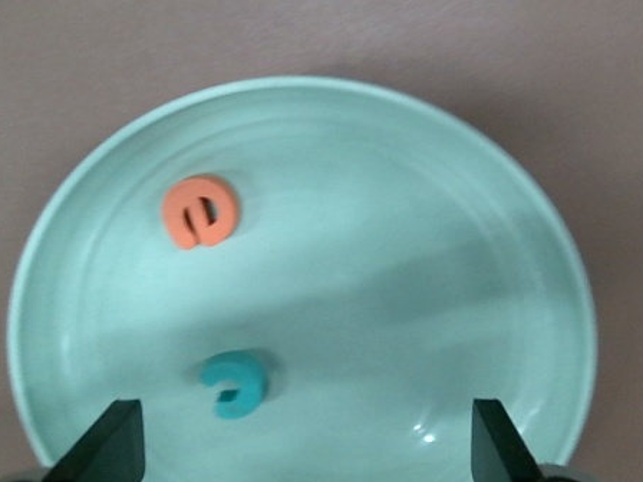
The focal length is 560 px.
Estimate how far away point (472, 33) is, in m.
0.186
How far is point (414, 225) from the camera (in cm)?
19.5
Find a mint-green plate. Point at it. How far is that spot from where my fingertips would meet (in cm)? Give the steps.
Where the fingertips would meet: pixel (309, 411), depth ~ 16.4 cm
Mint-green plate: pixel (402, 277), depth ~ 20.0 cm
Forward = object depth - fingertip depth = 20.0 - 16.4 = 3.6 cm
Right of the fingertips ~ 3.1 cm
Down from the fingertips ~ -3.5 cm
Straight-line distance = sqrt(forward**2 + right**2 + down**2) = sqrt(3.6**2 + 3.1**2 + (-3.5)**2) = 5.9 cm
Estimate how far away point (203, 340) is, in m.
0.205
